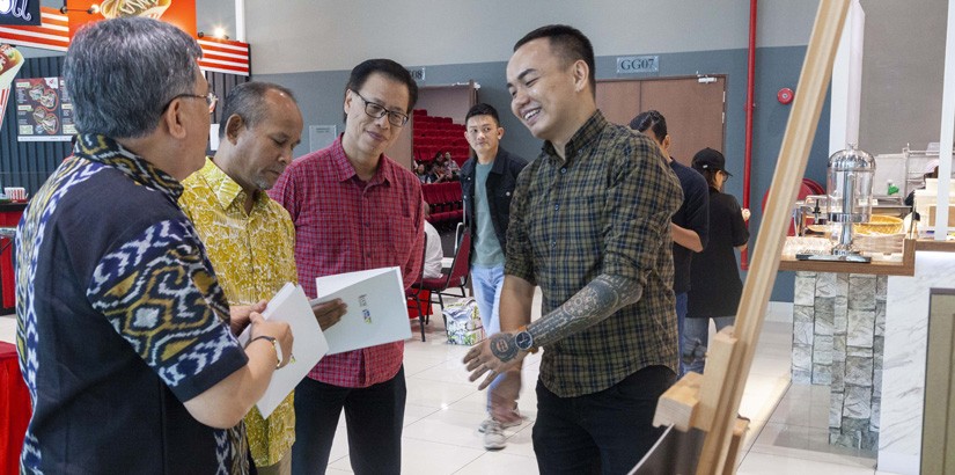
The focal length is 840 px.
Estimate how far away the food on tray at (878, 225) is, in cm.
485.2
